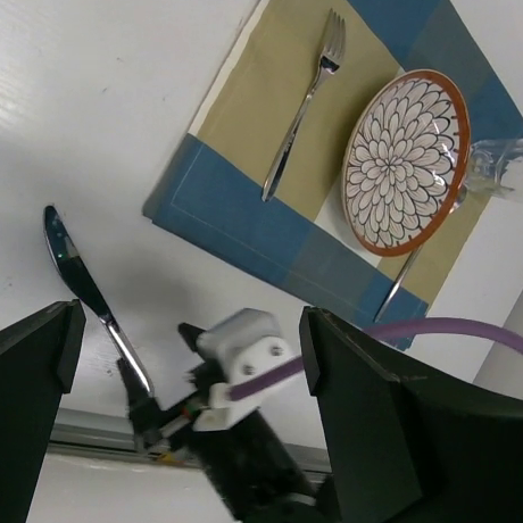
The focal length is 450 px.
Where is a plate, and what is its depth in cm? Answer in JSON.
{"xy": [405, 160], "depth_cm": 52.6}
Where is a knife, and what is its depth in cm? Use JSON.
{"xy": [68, 263], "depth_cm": 37.1}
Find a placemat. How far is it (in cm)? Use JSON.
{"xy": [293, 240], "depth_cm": 48.6}
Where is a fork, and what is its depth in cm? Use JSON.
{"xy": [334, 39], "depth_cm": 42.9}
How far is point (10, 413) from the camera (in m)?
0.104
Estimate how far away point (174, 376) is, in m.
0.467
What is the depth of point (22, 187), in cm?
33.8
